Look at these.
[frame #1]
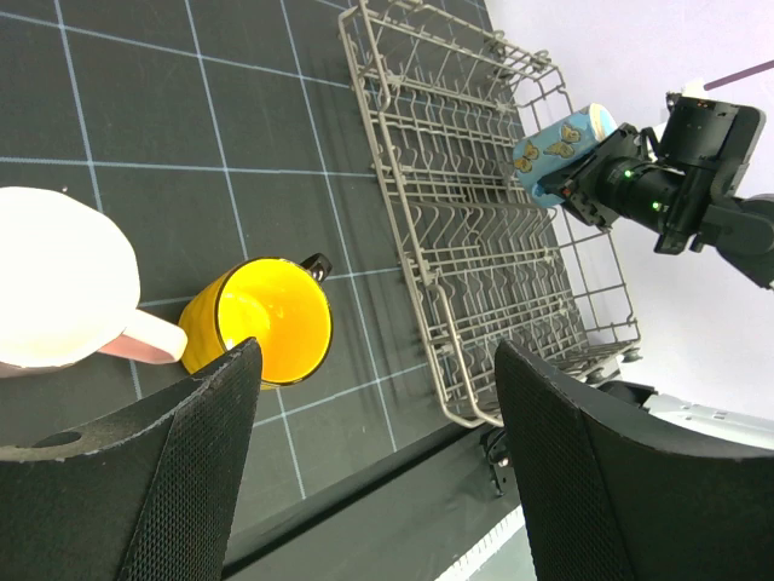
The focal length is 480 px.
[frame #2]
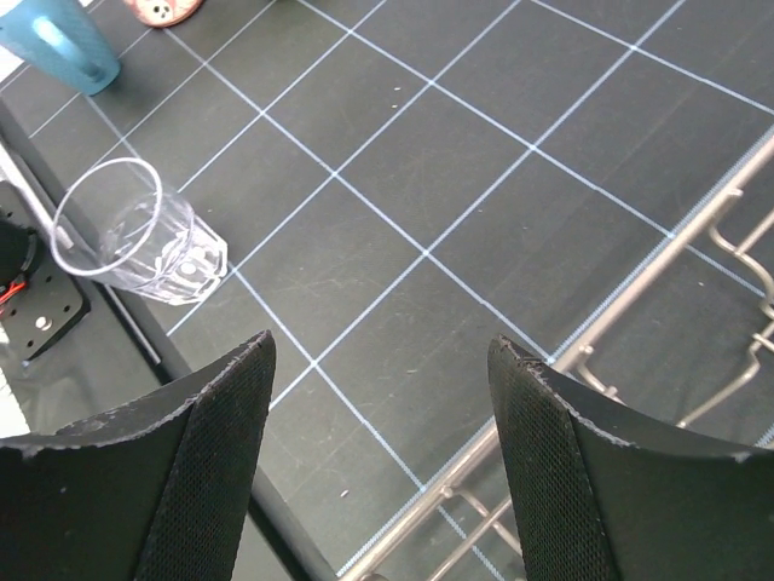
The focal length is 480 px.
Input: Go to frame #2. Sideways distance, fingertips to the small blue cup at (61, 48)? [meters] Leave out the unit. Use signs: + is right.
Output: -0.283
